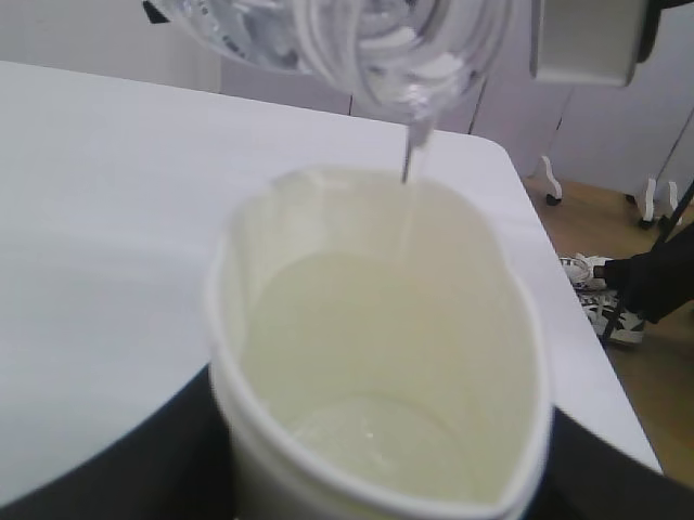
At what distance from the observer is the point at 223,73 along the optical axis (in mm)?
1616

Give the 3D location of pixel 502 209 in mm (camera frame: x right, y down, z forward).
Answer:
(118, -25, 405)

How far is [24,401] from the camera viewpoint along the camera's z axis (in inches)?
8.25

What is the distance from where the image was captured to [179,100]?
49.2 cm

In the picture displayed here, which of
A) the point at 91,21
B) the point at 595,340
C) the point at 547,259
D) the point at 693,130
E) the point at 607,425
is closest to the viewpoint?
the point at 607,425

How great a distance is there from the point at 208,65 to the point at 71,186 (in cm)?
129.0

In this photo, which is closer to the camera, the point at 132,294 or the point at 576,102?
the point at 132,294

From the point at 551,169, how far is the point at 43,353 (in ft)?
6.71

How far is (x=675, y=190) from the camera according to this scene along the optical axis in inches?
82.33

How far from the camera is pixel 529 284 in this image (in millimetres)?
328

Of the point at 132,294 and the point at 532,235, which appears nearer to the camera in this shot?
the point at 132,294

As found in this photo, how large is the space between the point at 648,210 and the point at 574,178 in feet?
1.01

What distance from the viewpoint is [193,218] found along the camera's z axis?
1.097 ft

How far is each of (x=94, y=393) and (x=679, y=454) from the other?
1.28 meters

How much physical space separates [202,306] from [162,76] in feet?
3.57

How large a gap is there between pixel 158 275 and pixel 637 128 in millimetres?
2083

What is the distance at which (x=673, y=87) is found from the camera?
1.88m

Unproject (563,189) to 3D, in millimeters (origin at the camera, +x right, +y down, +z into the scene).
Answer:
(879, -217, 2180)

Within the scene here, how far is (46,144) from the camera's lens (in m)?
0.38

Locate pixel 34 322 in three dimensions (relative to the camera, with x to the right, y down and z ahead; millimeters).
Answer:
(-142, 36, 244)

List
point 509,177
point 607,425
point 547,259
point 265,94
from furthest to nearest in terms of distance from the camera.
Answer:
point 265,94, point 509,177, point 547,259, point 607,425

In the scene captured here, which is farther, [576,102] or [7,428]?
[576,102]

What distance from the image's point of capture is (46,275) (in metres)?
0.27
